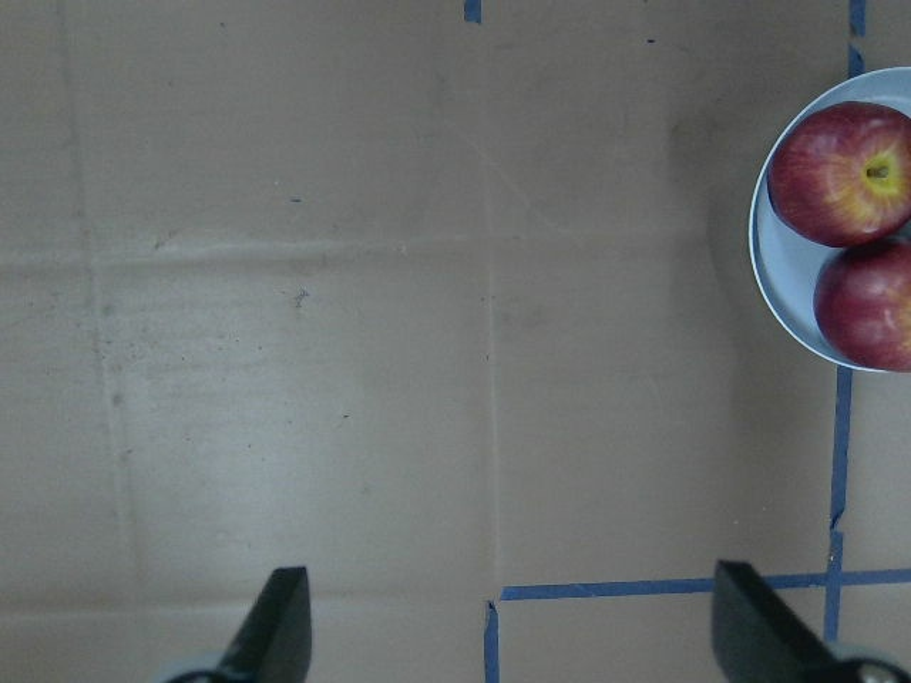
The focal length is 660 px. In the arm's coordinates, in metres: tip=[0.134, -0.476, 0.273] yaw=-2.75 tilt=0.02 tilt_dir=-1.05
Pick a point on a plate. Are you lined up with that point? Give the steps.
Plate: at (777, 286)
Where the gripper would land: (479, 398)
Gap right in the picture: about 0.187 m
Gap up in the picture: about 0.070 m
Picture right, in the arm's axes = (cos(yaw), sin(yaw)) = (cos(-2.75), sin(-2.75)) = (-0.924, -0.382)
Picture up, in the arm's axes = (-sin(yaw), cos(yaw)) = (0.382, -0.924)
Move = gap right * picture right + gap up * picture up = 0.187 * (-0.924, -0.382) + 0.070 * (0.382, -0.924) = (-0.146, -0.136) m
New position = tip + move = (0.134, -0.476) + (-0.146, -0.136) = (-0.012, -0.612) m
Distance to move = sqrt((-0.146)^2 + (-0.136)^2) = 0.200 m
Lined up (within 0.02 m)? 0.200 >= 0.02, so no
